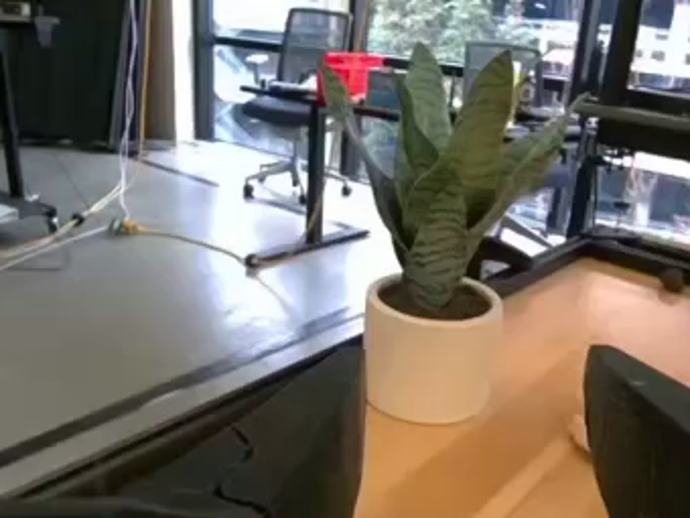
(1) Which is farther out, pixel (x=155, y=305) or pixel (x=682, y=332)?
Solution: pixel (x=155, y=305)
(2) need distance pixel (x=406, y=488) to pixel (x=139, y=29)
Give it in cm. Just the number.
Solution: 447.2
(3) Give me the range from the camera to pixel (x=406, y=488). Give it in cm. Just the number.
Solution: 38.2
